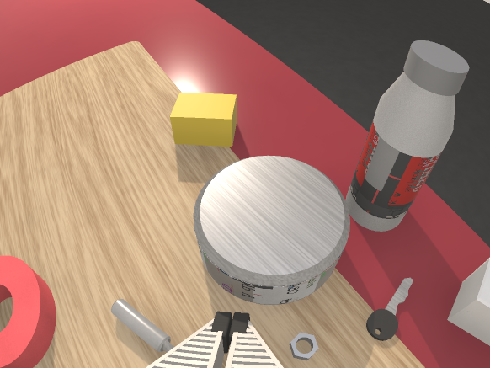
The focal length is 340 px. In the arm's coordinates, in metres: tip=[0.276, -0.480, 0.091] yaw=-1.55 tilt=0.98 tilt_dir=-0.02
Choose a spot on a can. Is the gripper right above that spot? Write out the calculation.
Can: pixel (270, 228)
Spot straight below the gripper: (234, 325)
Offset right in the picture ≈ 0.016 m
Offset up in the picture ≈ 0.042 m
Picture right, in the arm's axes = (cos(yaw), sin(yaw)) = (cos(-1.55), sin(-1.55)) = (0.021, -1.000)
Picture up, in the arm's axes = (-sin(yaw), cos(yaw)) = (1.000, 0.021)
Move = offset right × picture right + offset up × picture up = 0.016 × (0.021, -1.000) + 0.042 × (1.000, 0.021) = (0.042, -0.015) m
Goal = tip + move = (0.276, -0.480) + (0.042, -0.015) = (0.318, -0.495) m
Distance to move = √(0.042² + (-0.015)²) = 0.045 m
Lined up (within 0.02 m)? 0.045 ≥ 0.02, so no
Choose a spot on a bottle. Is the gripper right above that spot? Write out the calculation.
Bottle: pixel (406, 136)
Spot straight below the gripper: (234, 325)
Offset right in the picture ≈ 0.078 m
Offset up in the picture ≈ 0.070 m
Picture right, in the arm's axes = (cos(yaw), sin(yaw)) = (cos(-1.55), sin(-1.55)) = (0.021, -1.000)
Picture up, in the arm's axes = (-sin(yaw), cos(yaw)) = (1.000, 0.021)
Move = offset right × picture right + offset up × picture up = 0.078 × (0.021, -1.000) + 0.070 × (1.000, 0.021) = (0.072, -0.077) m
Goal = tip + move = (0.276, -0.480) + (0.072, -0.077) = (0.348, -0.557) m
Distance to move = √(0.072² + (-0.077)²) = 0.105 m
Lined up (within 0.02 m)? 0.105 ≥ 0.02, so no
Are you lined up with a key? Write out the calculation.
Key: pixel (388, 314)
Spot straight below the gripper: (234, 325)
Offset right in the picture ≈ 0.086 m
Offset up in the picture ≈ 0.008 m
Picture right, in the arm's axes = (cos(yaw), sin(yaw)) = (cos(-1.55), sin(-1.55)) = (0.021, -1.000)
Picture up, in the arm's axes = (-sin(yaw), cos(yaw)) = (1.000, 0.021)
Move = offset right × picture right + offset up × picture up = 0.086 × (0.021, -1.000) + 0.008 × (1.000, 0.021) = (0.010, -0.086) m
Goal = tip + move = (0.276, -0.480) + (0.010, -0.086) = (0.286, -0.566) m
Distance to move = √(0.010² + (-0.086)²) = 0.087 m
Lined up (within 0.02 m)? 0.087 ≥ 0.02, so no
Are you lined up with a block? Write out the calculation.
Block: pixel (204, 119)
Spot straight below the gripper: (234, 325)
Offset right in the picture ≈ -0.035 m
Offset up in the picture ≈ 0.134 m
Picture right, in the arm's axes = (cos(yaw), sin(yaw)) = (cos(-1.55), sin(-1.55)) = (0.021, -1.000)
Picture up, in the arm's axes = (-sin(yaw), cos(yaw)) = (1.000, 0.021)
Move = offset right × picture right + offset up × picture up = -0.035 × (0.021, -1.000) + 0.134 × (1.000, 0.021) = (0.133, 0.038) m
Goal = tip + move = (0.276, -0.480) + (0.133, 0.038) = (0.409, -0.442) m
Distance to move = √(0.133² + 0.038²) = 0.138 m
Lined up (within 0.02 m)? 0.138 ≥ 0.02, so no
